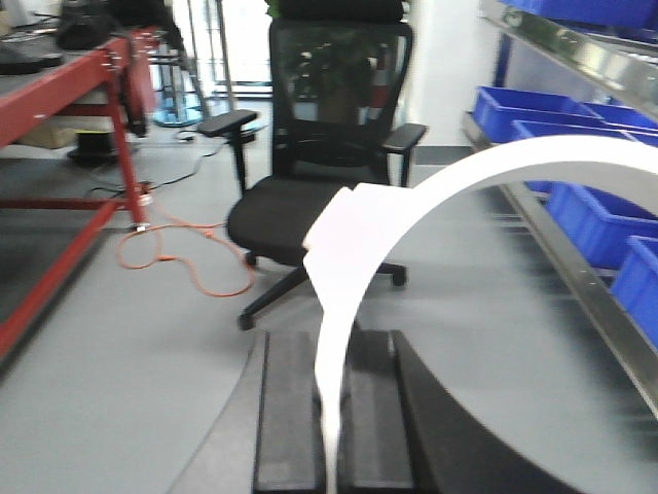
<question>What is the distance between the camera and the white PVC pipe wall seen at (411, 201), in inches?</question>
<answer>4.3 inches</answer>
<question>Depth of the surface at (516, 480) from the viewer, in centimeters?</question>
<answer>6.6 centimeters</answer>
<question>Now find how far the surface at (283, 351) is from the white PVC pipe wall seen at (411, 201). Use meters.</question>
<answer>0.042 meters</answer>
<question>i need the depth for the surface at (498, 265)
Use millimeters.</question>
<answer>2091 millimeters</answer>
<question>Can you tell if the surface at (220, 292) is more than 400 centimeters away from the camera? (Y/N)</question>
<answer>N</answer>
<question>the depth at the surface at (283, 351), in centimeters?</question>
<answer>9.8 centimeters</answer>
